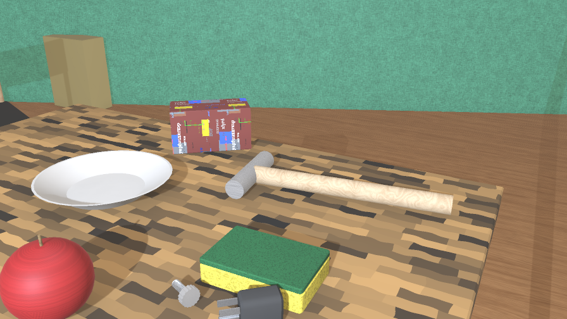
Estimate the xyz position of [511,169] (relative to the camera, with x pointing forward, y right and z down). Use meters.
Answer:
(2.698, 1.262, 0.054)

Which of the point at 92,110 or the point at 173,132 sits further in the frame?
the point at 92,110

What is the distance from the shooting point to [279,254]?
47.1 cm

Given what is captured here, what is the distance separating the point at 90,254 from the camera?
518mm

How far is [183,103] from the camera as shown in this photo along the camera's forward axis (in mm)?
797

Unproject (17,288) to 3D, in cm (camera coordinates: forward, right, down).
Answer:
(38.5, -21.0, 10.2)

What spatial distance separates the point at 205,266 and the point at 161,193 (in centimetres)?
21.4

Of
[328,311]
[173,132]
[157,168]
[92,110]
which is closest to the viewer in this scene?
[328,311]

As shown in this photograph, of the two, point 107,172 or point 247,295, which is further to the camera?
point 107,172

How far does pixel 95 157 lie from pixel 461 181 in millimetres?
529

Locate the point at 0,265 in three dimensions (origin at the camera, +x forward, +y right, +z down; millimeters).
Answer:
(498, -289, 108)

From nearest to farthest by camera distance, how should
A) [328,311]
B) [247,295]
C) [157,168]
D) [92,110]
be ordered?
1. [247,295]
2. [328,311]
3. [157,168]
4. [92,110]

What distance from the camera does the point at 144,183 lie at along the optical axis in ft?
2.202

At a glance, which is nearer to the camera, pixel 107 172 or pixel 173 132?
pixel 107 172

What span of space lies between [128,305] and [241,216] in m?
0.187

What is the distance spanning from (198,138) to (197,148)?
0.016 metres

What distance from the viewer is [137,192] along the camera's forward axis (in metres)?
0.646

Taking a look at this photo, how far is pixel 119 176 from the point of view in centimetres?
69.0

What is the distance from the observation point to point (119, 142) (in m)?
0.827

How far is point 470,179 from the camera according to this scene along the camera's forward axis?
257.1 cm

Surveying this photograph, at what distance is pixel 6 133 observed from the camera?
2.842 feet

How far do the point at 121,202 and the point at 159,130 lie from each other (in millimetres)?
320

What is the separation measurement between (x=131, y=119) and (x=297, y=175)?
0.439 m
